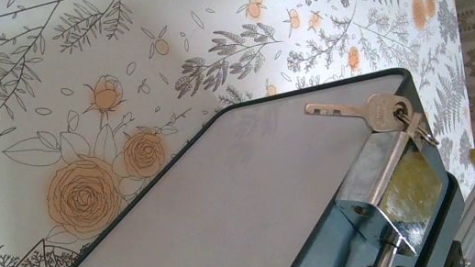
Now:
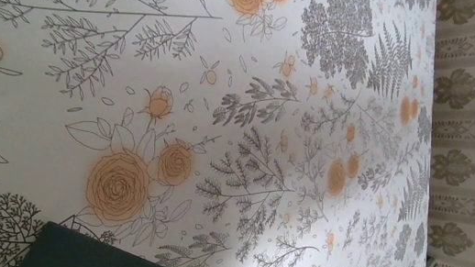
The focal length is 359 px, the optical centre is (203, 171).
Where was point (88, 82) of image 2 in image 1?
[14, 97]
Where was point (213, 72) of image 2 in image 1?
[162, 40]
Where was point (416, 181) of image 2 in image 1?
[449, 87]
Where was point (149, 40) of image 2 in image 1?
[72, 29]
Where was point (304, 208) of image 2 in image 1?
hidden
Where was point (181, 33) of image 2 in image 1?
[110, 9]
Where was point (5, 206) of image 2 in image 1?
out of view
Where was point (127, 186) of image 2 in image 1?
[95, 193]
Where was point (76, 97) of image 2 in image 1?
[5, 118]
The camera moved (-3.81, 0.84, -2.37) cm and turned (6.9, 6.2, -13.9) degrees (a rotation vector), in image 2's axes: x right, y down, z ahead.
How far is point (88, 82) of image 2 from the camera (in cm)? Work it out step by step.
In image 1: (14, 97)
Lens distortion: small
Without the rotation = (14, 97) rotated by (-6.9, -6.2, 13.9) degrees = (-13, 88)
Disparity in x = -13 - 88 = -101 px
Pixels from centre = -13 - 203 = -216 px
Depth = (focal length * move right - pixels from centre * move ahead) / disparity = (359 * (-3.81) - (-216) * (-2.37)) / (-101) = (-1367.79 - 511.92) / (-101) = -1879.71 / (-101) = 18.6 cm
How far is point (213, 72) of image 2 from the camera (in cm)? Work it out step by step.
In image 1: (162, 40)
Lens distortion: small
Without the rotation = (162, 40) rotated by (-6.9, -6.2, 13.9) degrees = (152, 75)
Disparity in x = 152 - 213 = -61 px
Pixels from centre = 152 - 203 = -51 px
Depth = (focal length * move right - pixels from centre * move ahead) / disparity = (359 * (-3.81) - (-51) * (-2.37)) / (-61) = (-1367.79 - 120.87) / (-61) = -1488.66 / (-61) = 24.4 cm
